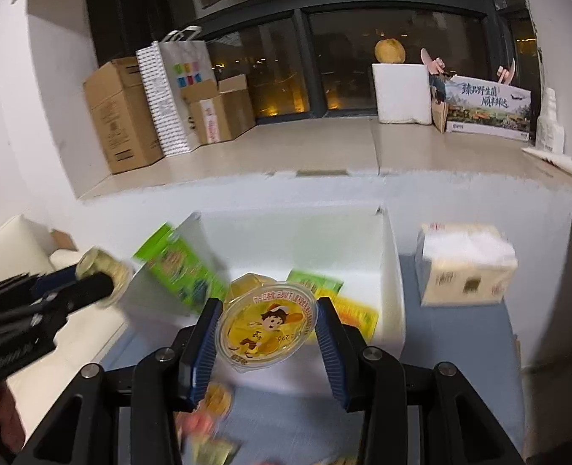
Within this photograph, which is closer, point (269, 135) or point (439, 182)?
point (439, 182)

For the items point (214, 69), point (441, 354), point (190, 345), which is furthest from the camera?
point (214, 69)

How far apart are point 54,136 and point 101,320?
0.661 m

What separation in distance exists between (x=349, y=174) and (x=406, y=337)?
0.262 meters

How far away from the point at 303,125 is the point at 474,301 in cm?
69.8

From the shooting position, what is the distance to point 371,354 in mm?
73

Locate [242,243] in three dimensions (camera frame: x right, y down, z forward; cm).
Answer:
(-6.8, 1.7, 40.0)

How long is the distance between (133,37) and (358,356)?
4.380ft

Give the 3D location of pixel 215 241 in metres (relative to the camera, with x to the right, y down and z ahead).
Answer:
(-0.116, 0.015, 0.413)

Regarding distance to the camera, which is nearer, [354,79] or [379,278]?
[379,278]

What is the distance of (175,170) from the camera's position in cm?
60.7

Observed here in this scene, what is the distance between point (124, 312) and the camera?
23.0cm

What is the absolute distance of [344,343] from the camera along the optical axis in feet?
0.268

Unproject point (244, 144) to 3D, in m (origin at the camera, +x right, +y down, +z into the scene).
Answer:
(-0.112, -0.246, 0.687)

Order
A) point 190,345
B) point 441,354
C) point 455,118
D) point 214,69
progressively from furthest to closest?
point 214,69
point 455,118
point 441,354
point 190,345

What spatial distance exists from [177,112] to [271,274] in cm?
60.7

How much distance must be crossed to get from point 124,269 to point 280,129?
72.7 centimetres

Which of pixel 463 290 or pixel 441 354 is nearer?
pixel 441 354

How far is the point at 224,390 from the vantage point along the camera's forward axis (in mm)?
239

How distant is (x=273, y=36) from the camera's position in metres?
0.742

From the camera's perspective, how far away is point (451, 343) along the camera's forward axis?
0.816 ft

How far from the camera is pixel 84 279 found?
5.18 inches

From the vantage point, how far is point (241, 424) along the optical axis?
0.216 m
